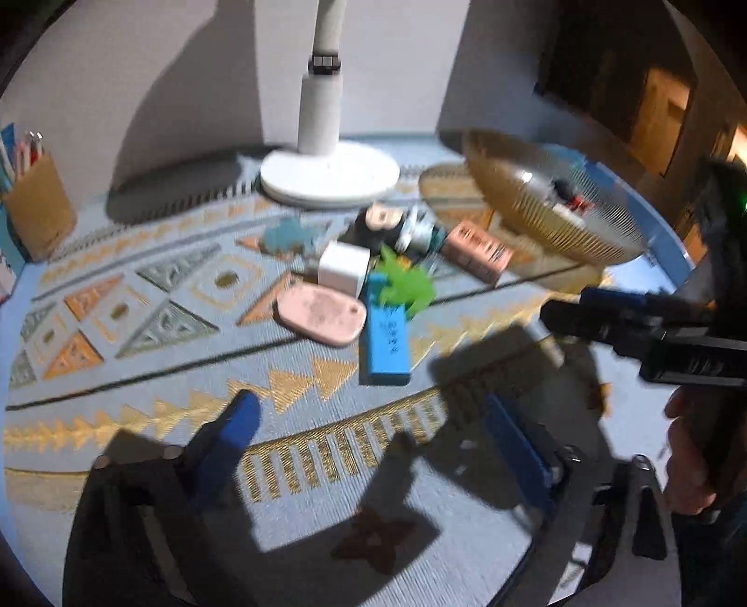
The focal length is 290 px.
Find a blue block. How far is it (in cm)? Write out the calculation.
Pixel: (386, 339)
Edge pixels: (383, 274), (385, 385)
Apparent size = sqrt((385 - 383)**2 + (385 - 274)**2) = 111 px
Real size ~ 7.0 cm
Distance = focal length * real size / apparent size = 290 * 7.0 / 111 = 18.3 cm
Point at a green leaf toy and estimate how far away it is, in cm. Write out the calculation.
Pixel: (406, 285)
Edge pixels: (387, 305), (412, 266)
Apparent size = sqrt((412 - 387)**2 + (305 - 266)**2) = 46 px
Real size ~ 3.0 cm
Distance = focal length * real size / apparent size = 290 * 3.0 / 46 = 18.9 cm
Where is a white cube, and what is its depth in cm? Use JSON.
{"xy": [343, 273], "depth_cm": 18.0}
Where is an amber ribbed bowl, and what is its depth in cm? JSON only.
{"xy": [551, 220], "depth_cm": 20.1}
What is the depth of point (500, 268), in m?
0.21
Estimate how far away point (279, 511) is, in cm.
11.2
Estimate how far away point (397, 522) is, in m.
0.12
